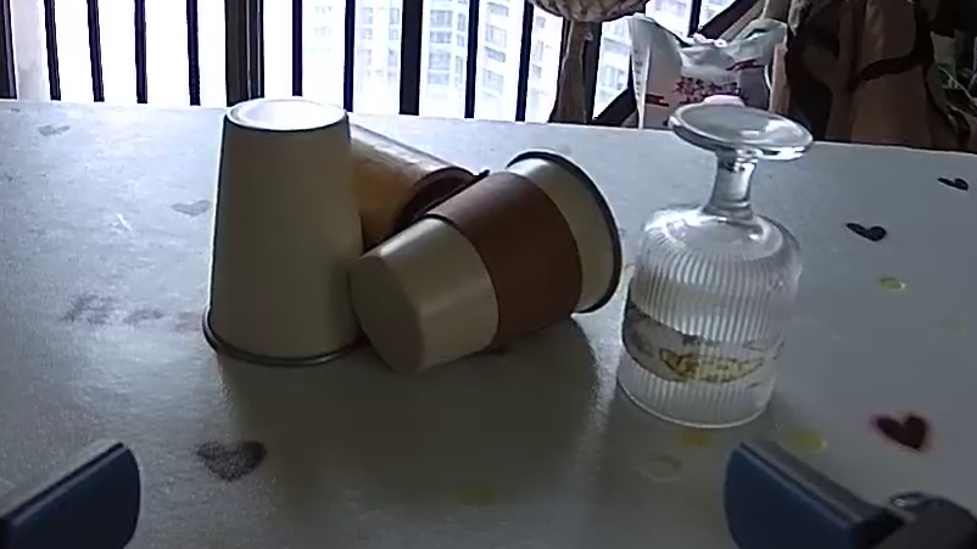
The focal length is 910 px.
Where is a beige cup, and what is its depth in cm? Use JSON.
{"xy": [288, 217], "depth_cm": 38.5}
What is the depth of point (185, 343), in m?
0.41
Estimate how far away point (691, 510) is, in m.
0.32
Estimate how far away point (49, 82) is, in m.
2.20
